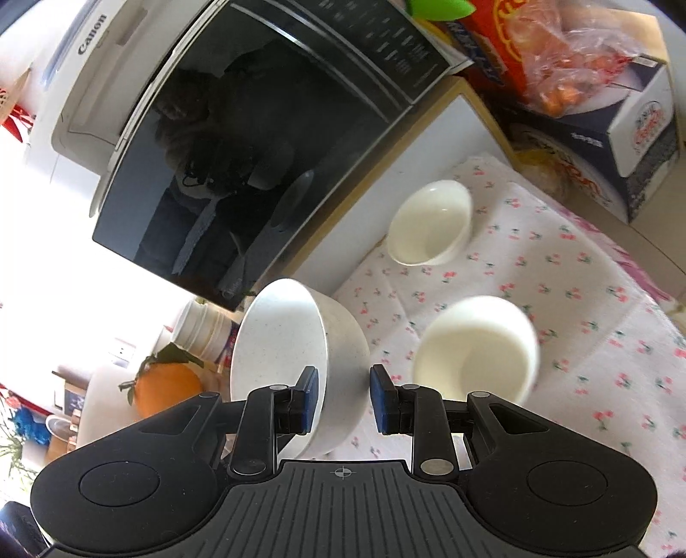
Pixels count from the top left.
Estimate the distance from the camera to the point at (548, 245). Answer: 25.8 cm
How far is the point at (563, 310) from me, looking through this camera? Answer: 22.7 cm
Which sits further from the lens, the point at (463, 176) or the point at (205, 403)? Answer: the point at (463, 176)
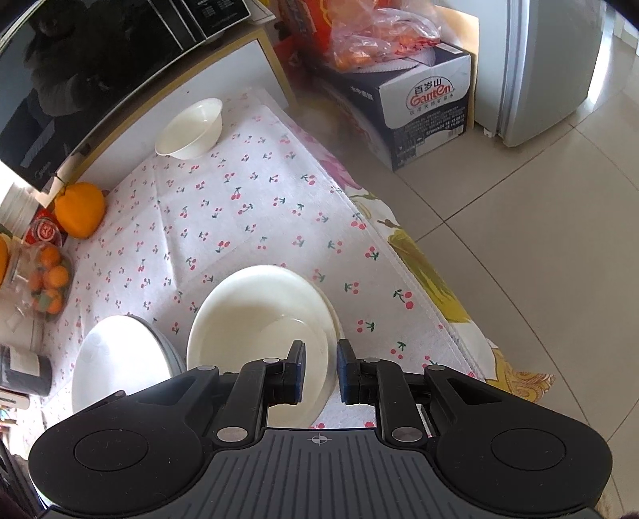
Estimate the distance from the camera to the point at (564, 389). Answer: 39.4 cm
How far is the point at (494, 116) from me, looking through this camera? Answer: 54.3 cm
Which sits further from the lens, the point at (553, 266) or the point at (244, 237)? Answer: the point at (553, 266)
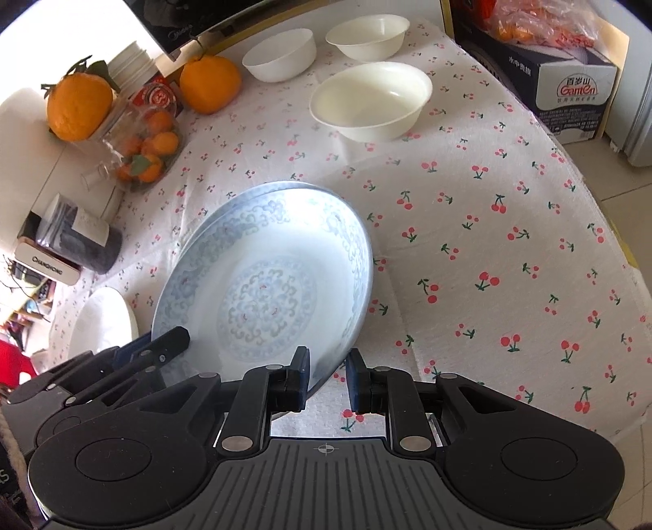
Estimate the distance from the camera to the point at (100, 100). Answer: 25.3 cm
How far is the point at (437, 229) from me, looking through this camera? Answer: 21.6 cm
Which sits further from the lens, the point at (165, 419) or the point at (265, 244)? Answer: the point at (265, 244)
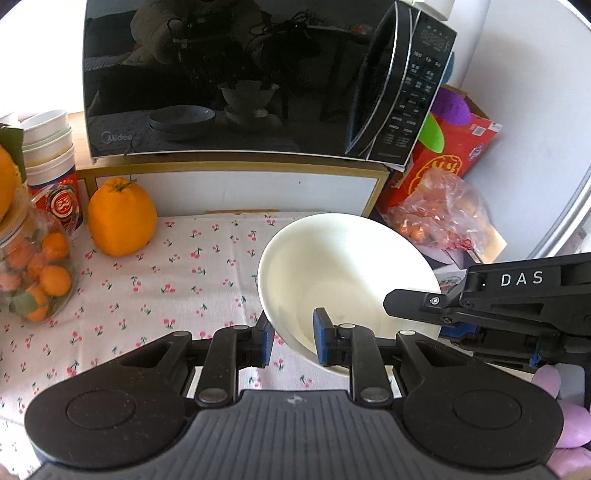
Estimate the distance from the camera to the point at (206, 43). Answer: 21.2 cm
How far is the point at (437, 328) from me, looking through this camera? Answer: 14.7 cm
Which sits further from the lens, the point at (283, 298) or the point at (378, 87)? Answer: the point at (378, 87)
